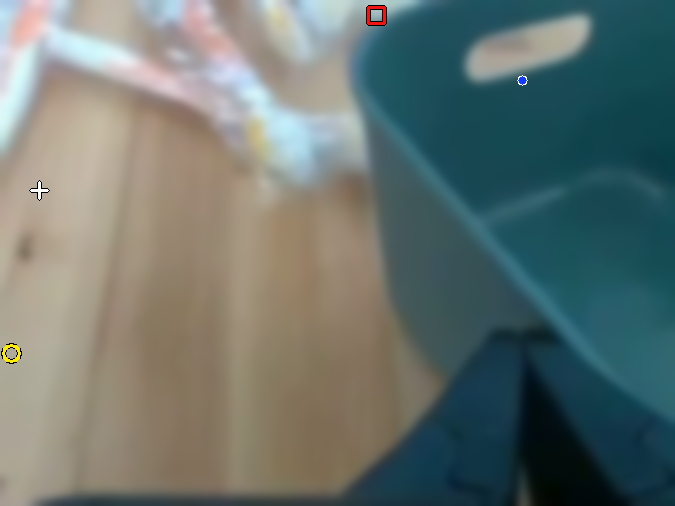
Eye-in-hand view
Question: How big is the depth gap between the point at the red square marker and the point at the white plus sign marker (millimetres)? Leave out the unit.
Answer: 77

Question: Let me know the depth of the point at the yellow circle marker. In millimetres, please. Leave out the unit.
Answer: 191

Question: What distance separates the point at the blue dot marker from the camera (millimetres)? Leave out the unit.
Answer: 188

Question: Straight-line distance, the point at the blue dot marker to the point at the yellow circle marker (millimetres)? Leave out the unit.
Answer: 158

